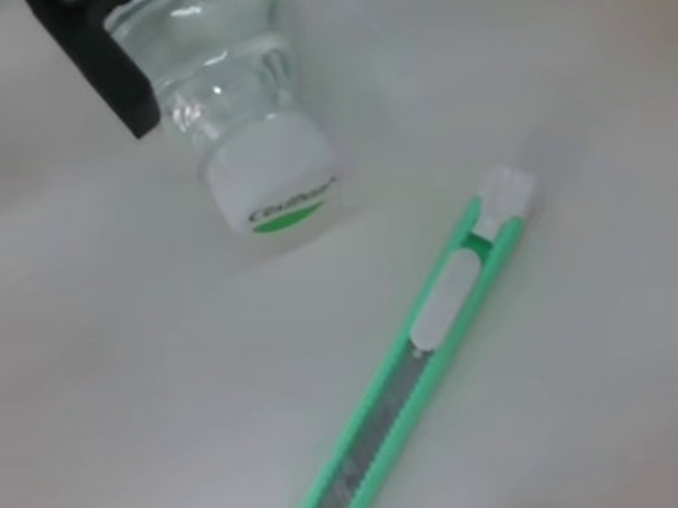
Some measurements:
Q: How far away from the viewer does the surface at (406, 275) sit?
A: 252mm.
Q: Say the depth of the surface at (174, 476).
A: That's 243mm.
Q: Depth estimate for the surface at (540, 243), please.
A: About 251mm.
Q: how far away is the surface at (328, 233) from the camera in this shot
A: 258mm.
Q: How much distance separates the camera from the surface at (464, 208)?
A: The surface at (464, 208) sits about 256mm away.
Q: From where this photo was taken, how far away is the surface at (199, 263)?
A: Roughly 260mm from the viewpoint.
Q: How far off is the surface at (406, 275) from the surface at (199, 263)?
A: That's roughly 57mm.
